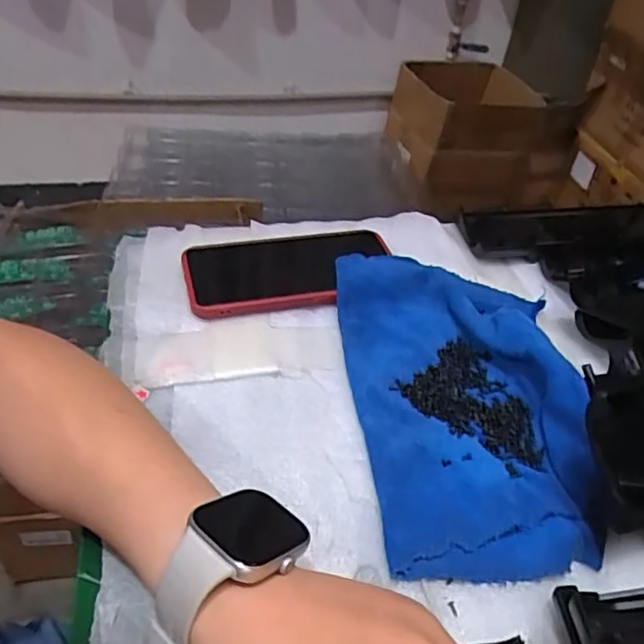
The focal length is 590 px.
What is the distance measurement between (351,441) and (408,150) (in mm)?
1437

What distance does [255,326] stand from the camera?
41.5cm

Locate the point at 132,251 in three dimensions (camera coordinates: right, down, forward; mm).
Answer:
(-154, -57, 476)

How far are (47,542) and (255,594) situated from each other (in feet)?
2.895

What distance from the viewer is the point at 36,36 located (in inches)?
53.95

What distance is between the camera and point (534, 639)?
0.276 metres

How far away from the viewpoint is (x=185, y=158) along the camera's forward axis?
1503mm

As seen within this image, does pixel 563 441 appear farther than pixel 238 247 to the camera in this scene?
No

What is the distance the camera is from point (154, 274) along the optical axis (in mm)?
447

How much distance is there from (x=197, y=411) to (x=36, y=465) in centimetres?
9.9

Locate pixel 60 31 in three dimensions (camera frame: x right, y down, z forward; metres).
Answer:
(-0.615, -0.681, 1.377)

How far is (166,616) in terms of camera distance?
0.749 ft

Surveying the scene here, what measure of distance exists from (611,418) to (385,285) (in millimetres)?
197

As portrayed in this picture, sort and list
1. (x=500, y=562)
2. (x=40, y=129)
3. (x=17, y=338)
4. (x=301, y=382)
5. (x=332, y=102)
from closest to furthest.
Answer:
(x=500, y=562) → (x=17, y=338) → (x=301, y=382) → (x=40, y=129) → (x=332, y=102)

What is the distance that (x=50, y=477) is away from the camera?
11.13 inches

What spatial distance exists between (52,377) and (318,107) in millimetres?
1520

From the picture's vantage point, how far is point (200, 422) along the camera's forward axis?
0.356 metres

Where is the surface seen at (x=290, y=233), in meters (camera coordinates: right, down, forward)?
(-0.026, -0.074, 0.489)

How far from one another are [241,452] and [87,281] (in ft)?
2.287

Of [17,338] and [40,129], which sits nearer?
[17,338]

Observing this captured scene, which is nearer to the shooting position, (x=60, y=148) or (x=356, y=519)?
(x=356, y=519)

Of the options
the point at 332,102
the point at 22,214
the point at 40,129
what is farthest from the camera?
the point at 332,102

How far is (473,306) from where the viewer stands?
427mm
